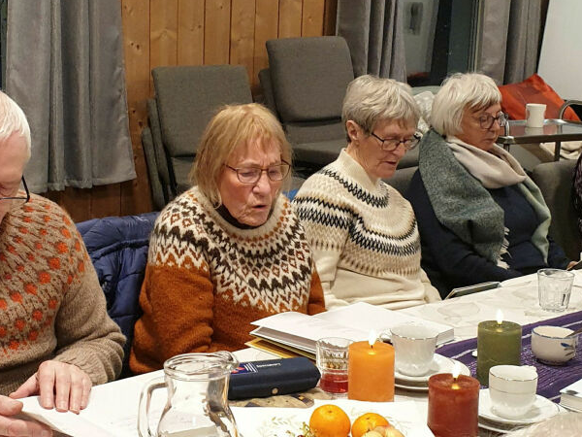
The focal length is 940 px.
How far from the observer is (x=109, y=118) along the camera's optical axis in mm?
4176

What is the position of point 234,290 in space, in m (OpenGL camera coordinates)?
(-0.13, -0.16, -2.15)

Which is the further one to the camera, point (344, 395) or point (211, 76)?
point (211, 76)

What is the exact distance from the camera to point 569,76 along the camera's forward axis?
241 inches

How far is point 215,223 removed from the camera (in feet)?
7.09

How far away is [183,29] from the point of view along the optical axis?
14.7 feet

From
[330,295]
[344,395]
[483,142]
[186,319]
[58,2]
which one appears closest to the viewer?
[344,395]

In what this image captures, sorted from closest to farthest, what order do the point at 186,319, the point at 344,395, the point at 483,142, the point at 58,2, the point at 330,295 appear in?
the point at 344,395 → the point at 186,319 → the point at 330,295 → the point at 483,142 → the point at 58,2

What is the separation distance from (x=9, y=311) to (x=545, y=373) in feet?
3.26

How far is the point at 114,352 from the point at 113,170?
2.46 m

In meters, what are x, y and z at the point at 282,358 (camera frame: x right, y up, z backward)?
(-0.01, -0.25, -1.67)

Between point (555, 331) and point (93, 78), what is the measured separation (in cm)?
275

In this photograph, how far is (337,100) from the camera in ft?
15.4

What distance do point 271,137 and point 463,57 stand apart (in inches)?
162

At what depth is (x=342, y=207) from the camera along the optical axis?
2.57 m

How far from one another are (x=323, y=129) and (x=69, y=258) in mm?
2945

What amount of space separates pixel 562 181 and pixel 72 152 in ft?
6.69

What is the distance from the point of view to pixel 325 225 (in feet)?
8.33

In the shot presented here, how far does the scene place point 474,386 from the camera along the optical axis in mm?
1411

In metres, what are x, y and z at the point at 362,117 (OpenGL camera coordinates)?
(0.20, 0.29, -2.73)

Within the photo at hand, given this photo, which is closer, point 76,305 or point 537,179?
point 76,305

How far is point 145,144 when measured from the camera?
418cm
